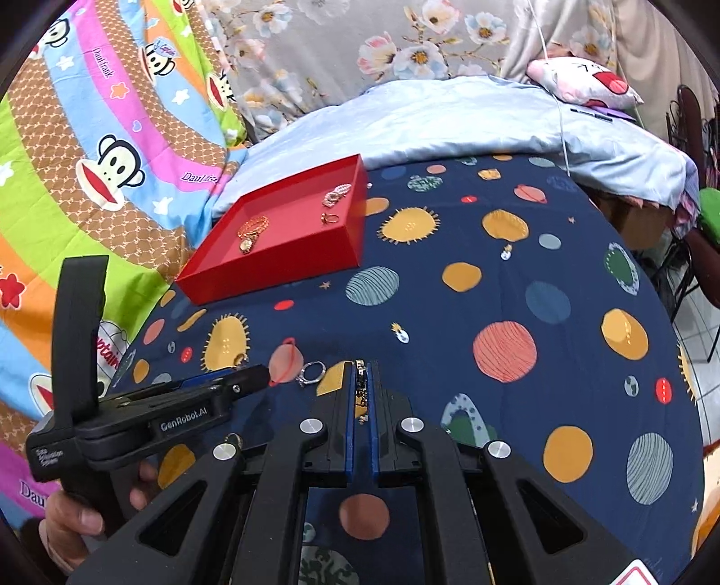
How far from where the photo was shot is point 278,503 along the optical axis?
1.95 inches

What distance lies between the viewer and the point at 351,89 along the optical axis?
951 millimetres

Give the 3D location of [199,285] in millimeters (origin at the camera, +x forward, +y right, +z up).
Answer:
(304, -201, 22)

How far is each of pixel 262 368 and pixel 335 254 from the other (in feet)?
0.43

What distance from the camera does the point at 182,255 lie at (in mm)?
470

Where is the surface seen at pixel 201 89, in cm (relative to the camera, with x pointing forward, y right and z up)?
(65.0, -57.3, 76.4)

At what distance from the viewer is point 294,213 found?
0.43 meters

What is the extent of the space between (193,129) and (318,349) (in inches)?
34.39

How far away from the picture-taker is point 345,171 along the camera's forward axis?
42.8 cm

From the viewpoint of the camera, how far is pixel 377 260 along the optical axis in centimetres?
27.8

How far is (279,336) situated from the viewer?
0.24 metres

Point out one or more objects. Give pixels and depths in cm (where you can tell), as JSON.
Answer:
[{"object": "silver ring", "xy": [311, 374]}, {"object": "pink pillow", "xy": [585, 86]}, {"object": "light blue quilt", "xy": [450, 122], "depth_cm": 49.2}, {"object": "red tray", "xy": [270, 270], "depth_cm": 28.2}, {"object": "gold chain", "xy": [360, 383]}, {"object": "colourful monkey-print blanket", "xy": [90, 180]}]

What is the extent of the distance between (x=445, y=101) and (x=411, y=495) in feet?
3.28

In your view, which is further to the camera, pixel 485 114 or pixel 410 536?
pixel 485 114

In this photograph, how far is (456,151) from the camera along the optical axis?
40.2cm

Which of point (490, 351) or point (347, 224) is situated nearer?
point (490, 351)

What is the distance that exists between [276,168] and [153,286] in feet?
1.20
